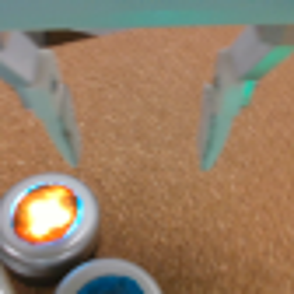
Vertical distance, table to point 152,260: 0 mm.
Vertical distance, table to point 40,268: 29 mm.
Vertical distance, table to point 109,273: 39 mm.
